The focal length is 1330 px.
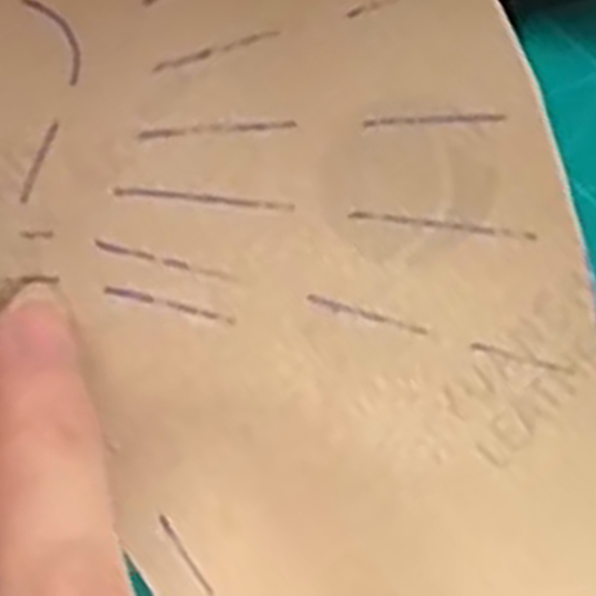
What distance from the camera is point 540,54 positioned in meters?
0.515

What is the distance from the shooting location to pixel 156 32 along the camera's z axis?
195 mm

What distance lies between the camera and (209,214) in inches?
8.11

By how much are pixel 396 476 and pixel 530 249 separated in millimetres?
43

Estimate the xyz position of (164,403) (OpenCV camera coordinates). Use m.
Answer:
(-0.021, 0.016, 0.212)

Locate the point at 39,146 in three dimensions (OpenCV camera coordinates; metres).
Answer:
(-0.039, -0.023, 0.201)

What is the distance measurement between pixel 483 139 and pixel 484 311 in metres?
0.029

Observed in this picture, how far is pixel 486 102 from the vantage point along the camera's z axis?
0.192 metres

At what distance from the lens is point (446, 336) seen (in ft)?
0.691

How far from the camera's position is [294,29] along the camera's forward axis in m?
0.193

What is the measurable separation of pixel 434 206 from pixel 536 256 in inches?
0.70

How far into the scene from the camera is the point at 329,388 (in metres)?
0.213

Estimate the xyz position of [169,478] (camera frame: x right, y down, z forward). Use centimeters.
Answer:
(-2.0, 2.8, 21.3)

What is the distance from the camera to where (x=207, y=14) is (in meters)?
0.194

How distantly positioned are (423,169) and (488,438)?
4.6 centimetres

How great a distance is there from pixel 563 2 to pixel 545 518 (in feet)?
1.150

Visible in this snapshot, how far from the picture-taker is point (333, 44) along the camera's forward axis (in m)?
0.193
